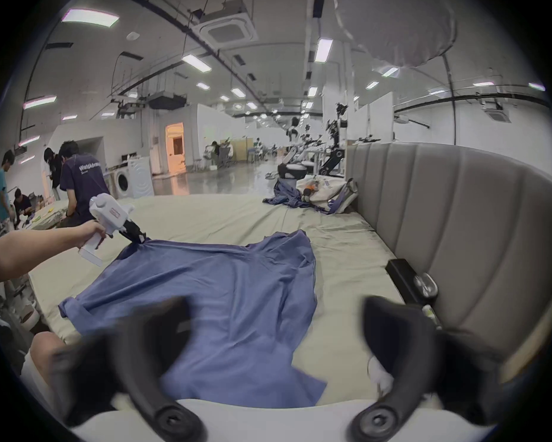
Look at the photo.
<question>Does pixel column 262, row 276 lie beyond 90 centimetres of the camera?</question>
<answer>nope</answer>
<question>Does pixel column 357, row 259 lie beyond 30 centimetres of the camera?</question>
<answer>yep</answer>
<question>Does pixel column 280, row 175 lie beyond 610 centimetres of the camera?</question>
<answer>nope</answer>
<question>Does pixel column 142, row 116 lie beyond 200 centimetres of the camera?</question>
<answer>yep</answer>
